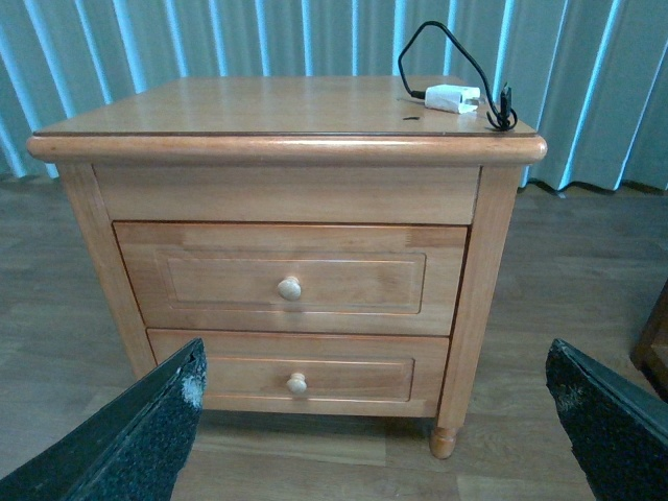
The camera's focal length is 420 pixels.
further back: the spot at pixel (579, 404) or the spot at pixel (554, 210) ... The spot at pixel (554, 210)
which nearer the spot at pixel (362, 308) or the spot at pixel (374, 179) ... The spot at pixel (374, 179)
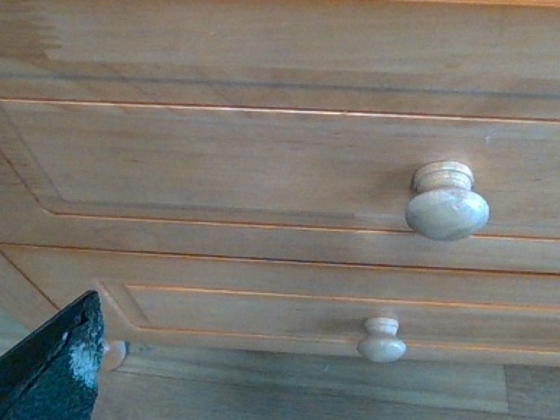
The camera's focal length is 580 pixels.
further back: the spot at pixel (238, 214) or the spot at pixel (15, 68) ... The spot at pixel (238, 214)
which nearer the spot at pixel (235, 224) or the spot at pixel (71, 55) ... The spot at pixel (71, 55)
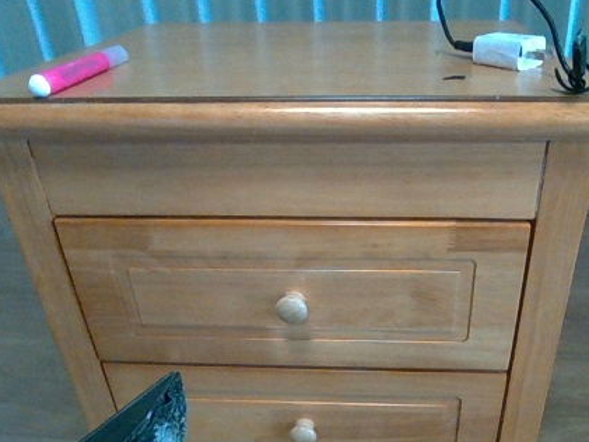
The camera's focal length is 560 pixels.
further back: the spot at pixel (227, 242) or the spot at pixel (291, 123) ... The spot at pixel (227, 242)
